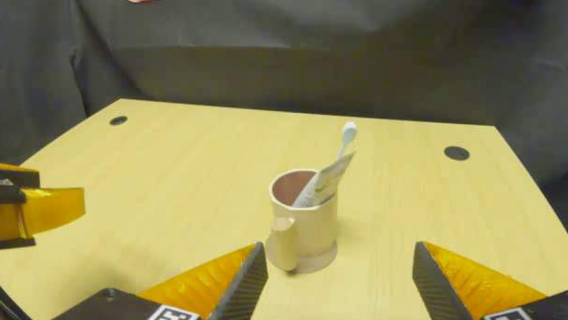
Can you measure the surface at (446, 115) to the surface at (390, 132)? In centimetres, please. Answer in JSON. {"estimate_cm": 15.7}
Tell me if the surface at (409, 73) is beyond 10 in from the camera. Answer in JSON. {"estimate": true}
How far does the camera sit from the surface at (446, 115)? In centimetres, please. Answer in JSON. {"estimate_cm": 61.3}
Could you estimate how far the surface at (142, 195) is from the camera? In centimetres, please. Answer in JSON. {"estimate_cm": 48.3}
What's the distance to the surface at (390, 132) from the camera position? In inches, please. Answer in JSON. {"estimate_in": 23.8}
